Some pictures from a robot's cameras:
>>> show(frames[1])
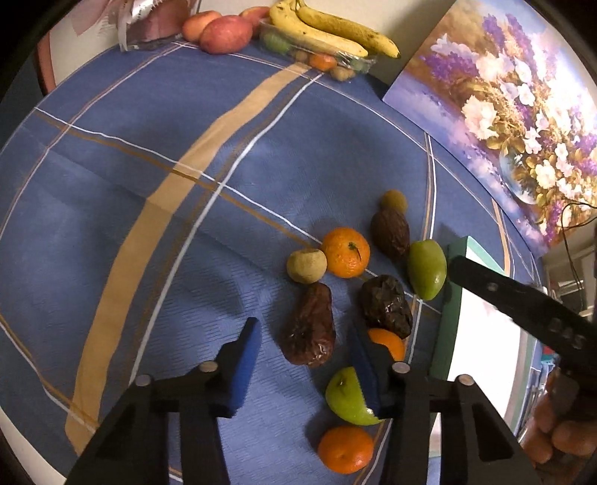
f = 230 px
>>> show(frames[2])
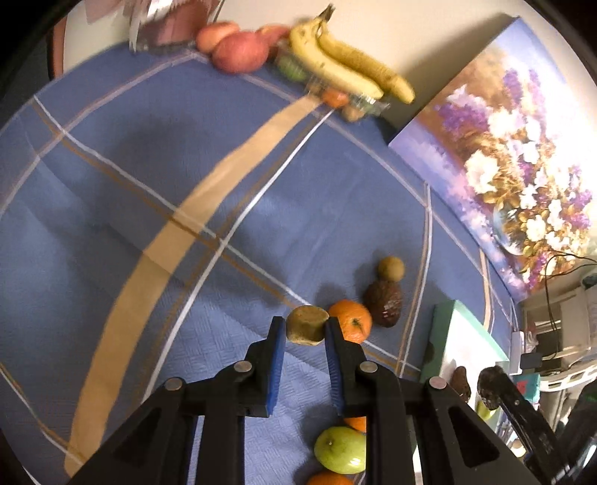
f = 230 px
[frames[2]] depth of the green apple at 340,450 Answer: 11.6 centimetres
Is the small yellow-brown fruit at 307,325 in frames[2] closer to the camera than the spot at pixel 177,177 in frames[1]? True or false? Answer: True
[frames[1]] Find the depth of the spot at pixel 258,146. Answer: 17.9 centimetres
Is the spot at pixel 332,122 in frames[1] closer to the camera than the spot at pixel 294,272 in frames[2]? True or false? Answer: False
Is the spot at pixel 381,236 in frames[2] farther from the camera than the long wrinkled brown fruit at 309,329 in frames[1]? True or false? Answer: True
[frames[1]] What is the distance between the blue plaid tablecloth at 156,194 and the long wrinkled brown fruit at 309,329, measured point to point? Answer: 14.4 centimetres
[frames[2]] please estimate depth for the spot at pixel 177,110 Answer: 17.0 centimetres
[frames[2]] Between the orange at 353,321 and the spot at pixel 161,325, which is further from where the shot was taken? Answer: The orange at 353,321
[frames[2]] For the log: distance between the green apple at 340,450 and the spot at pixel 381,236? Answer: 20.0 centimetres
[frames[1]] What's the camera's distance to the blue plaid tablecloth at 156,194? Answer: 14.0 centimetres
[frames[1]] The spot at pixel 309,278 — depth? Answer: 14.6 centimetres
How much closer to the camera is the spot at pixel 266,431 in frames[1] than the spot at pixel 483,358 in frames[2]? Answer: 15.2 centimetres
